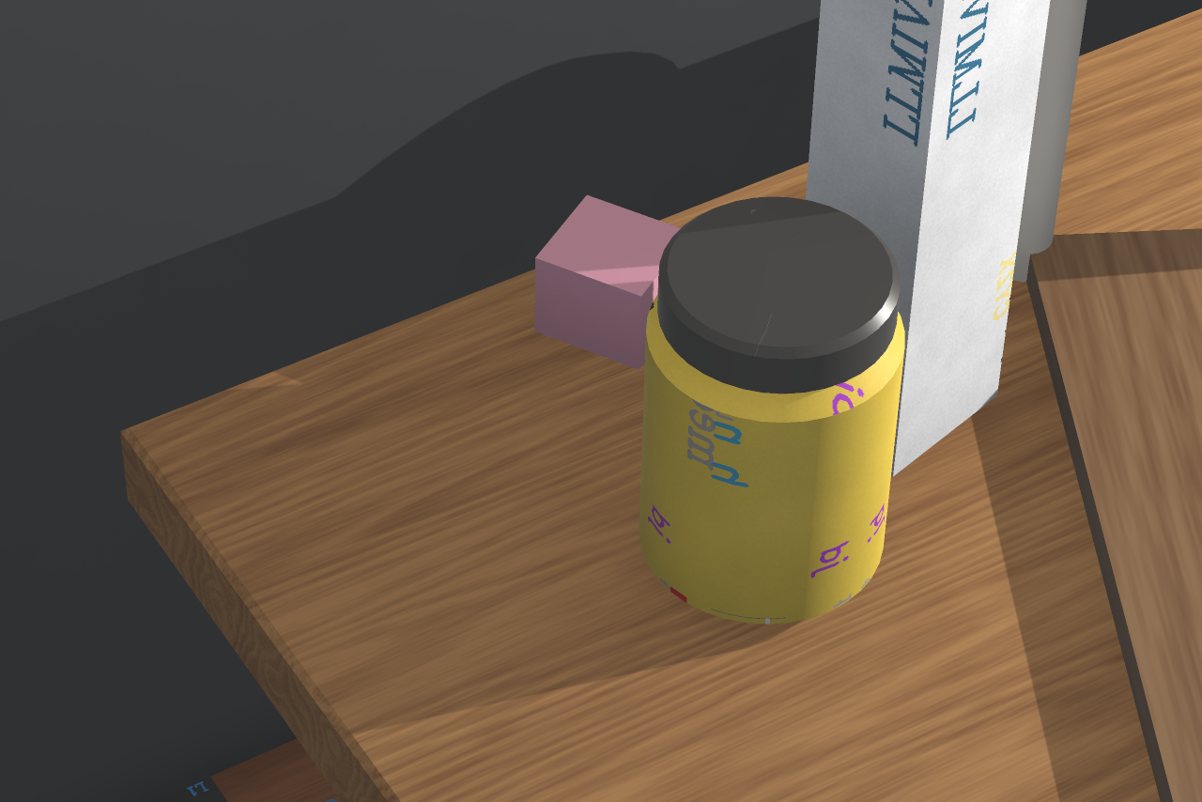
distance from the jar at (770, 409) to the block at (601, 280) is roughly 12.0 cm
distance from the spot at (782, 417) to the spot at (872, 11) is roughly 9.8 cm
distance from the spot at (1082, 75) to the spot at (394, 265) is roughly 49.6 cm
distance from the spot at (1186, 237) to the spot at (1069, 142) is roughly 6.0 cm
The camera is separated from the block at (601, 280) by 91.0 cm.
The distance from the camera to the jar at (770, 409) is 80.2 cm.
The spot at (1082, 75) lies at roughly 102.0 cm from the camera.
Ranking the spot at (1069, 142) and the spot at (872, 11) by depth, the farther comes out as the spot at (1069, 142).
